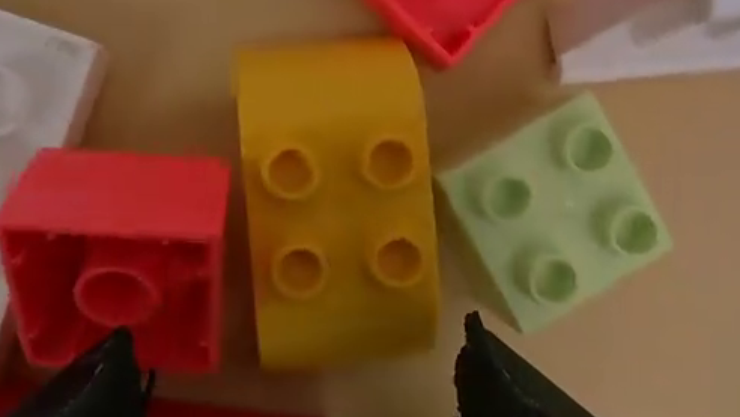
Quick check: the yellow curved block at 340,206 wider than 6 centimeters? No
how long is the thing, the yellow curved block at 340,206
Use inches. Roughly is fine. 2 inches
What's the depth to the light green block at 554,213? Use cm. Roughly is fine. 10 centimeters
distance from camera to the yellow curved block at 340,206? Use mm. 98 millimeters
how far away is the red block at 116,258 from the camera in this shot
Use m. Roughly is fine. 0.09 meters
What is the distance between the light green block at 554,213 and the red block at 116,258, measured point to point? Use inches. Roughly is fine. 3 inches
